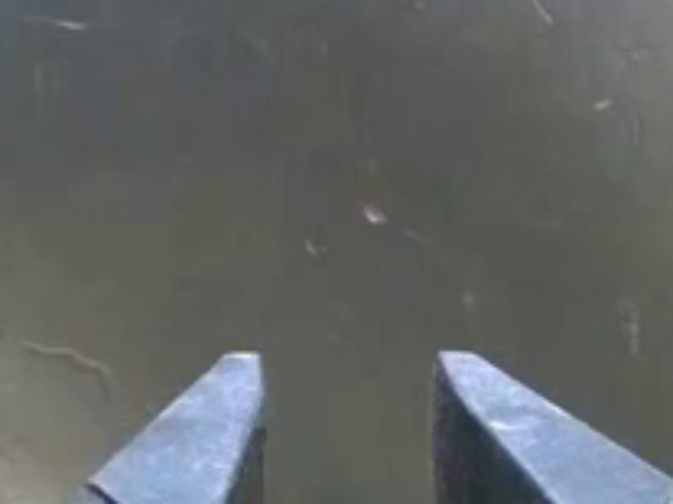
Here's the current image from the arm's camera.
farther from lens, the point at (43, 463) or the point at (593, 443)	The point at (43, 463)
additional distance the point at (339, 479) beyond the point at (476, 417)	15.8 cm
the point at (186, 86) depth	28.5 cm
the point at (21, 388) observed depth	26.0 cm
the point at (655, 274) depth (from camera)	26.4 cm
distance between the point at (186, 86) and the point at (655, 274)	13.0 cm
